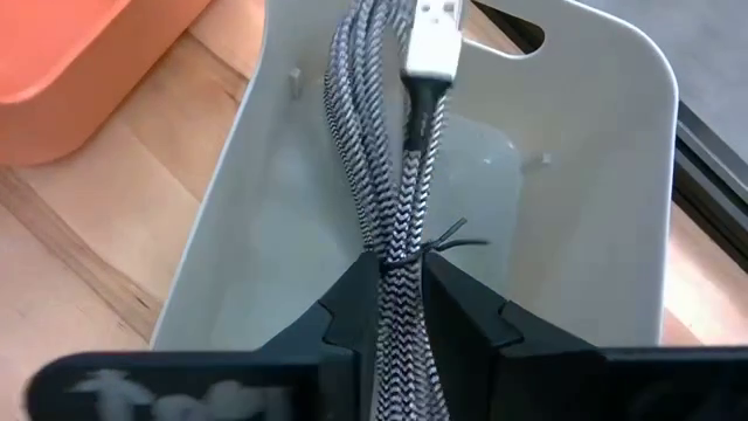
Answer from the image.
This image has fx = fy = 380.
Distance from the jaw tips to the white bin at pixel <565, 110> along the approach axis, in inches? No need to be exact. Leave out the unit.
3

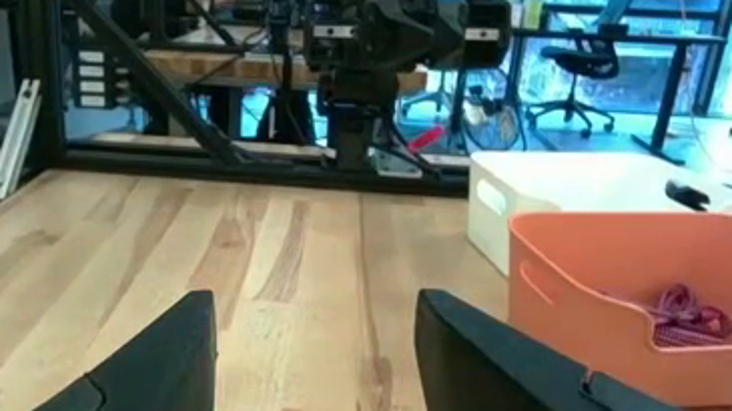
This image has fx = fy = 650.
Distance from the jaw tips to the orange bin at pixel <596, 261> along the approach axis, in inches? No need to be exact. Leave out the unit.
14

